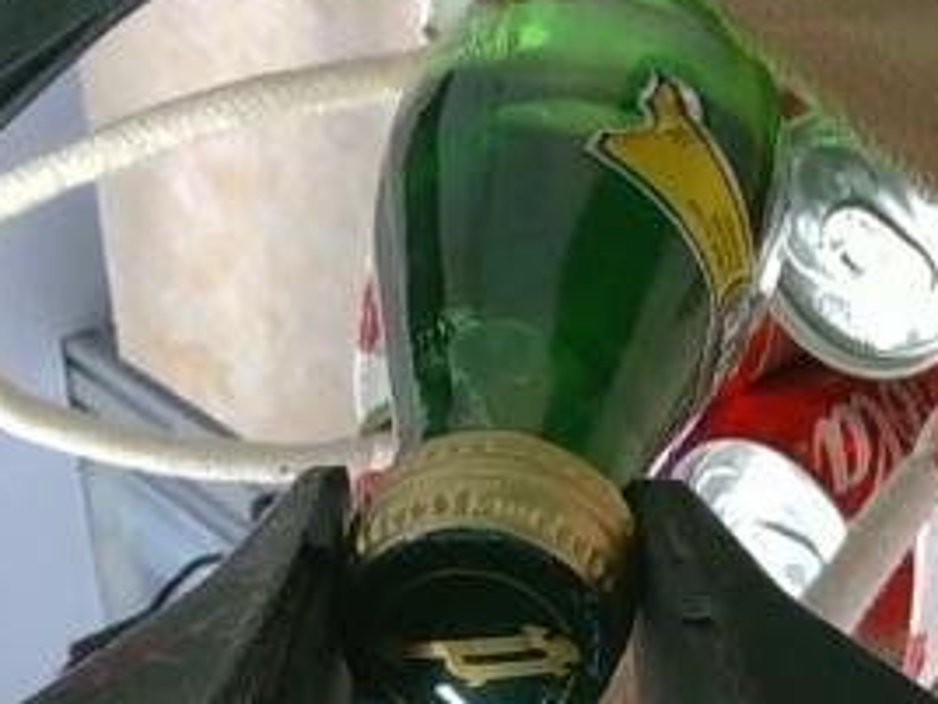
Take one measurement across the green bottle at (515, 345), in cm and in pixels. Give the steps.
True size ≈ 4.4 cm
Edge pixels: (382, 331), (726, 369)
Size in pixels = √((726 − 382)² + (369 − 331)²) = 346 px
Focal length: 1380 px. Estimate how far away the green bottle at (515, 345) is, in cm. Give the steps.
Depth = focal length × true size ÷ size in pixels = 1380 × 4.4 ÷ 346 = 17.5 cm
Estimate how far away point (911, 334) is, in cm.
26.2
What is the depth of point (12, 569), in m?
0.871
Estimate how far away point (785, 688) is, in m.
0.087
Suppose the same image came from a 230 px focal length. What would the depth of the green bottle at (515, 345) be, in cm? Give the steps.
Depth = focal length × true size ÷ size in pixels = 230 × 4.4 ÷ 346 = 2.9 cm
